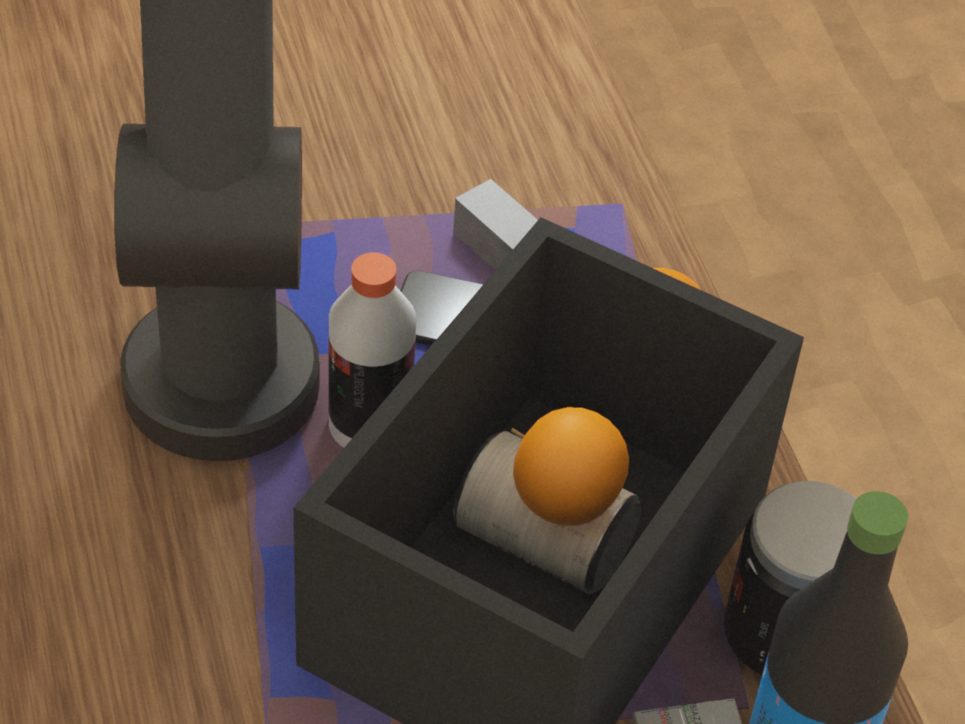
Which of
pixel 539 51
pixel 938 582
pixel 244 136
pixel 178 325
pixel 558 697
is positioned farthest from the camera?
pixel 938 582

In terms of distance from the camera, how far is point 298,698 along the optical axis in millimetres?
1421

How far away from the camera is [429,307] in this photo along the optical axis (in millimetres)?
1647

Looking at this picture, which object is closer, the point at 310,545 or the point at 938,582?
the point at 310,545

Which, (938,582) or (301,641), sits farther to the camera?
(938,582)

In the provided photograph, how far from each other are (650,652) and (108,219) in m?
0.577

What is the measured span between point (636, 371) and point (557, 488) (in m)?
0.168

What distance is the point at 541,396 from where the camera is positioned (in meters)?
1.594

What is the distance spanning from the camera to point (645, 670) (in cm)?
143.4

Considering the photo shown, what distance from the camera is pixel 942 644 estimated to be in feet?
8.014

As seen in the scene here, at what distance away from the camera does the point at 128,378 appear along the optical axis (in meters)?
1.549

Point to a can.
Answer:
(534, 536)

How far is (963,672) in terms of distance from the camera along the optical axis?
242.0 cm

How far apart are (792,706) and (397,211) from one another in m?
0.619

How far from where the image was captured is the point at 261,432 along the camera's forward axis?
153.3 centimetres

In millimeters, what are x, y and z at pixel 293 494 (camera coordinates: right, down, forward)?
(-133, 93, 1532)

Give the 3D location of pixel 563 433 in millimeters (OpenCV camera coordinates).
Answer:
(51, 45, 1384)

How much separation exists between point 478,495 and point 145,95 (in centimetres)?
34.4
